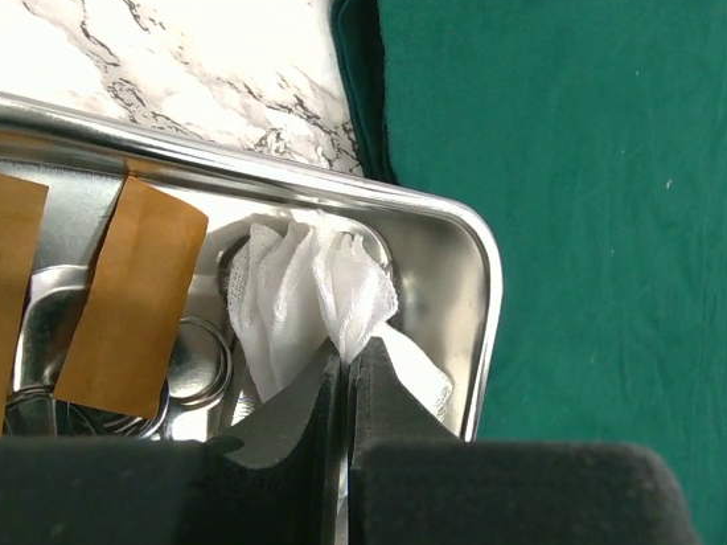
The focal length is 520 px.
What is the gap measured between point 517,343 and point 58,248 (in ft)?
0.625

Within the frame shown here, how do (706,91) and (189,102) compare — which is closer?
(189,102)

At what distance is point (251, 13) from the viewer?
5.76 inches

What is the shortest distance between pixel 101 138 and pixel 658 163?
31.1cm

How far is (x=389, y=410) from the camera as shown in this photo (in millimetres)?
89

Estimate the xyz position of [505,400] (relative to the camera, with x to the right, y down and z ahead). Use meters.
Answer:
(0.068, 0.061, 0.243)

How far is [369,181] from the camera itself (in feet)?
0.407

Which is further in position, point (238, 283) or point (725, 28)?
point (725, 28)

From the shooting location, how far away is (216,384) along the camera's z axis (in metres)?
0.154

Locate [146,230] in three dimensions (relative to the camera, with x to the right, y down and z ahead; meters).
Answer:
(-0.055, -0.011, 0.134)

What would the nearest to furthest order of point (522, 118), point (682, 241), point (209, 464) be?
1. point (209, 464)
2. point (522, 118)
3. point (682, 241)

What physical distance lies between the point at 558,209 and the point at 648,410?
0.205m

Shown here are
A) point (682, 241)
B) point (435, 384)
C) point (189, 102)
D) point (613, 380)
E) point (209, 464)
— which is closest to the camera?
point (209, 464)

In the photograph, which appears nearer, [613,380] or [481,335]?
[481,335]

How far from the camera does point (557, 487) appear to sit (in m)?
0.030

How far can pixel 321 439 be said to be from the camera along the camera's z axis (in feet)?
0.249

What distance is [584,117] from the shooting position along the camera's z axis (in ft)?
0.808

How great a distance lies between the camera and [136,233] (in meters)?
0.132

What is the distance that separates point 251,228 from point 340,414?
0.249ft

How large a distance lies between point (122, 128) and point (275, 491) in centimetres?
7.4

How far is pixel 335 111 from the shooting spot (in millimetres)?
168

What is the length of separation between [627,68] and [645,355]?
18.6 cm

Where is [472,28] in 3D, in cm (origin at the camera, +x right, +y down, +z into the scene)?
(3.9, -8.8, 18.7)
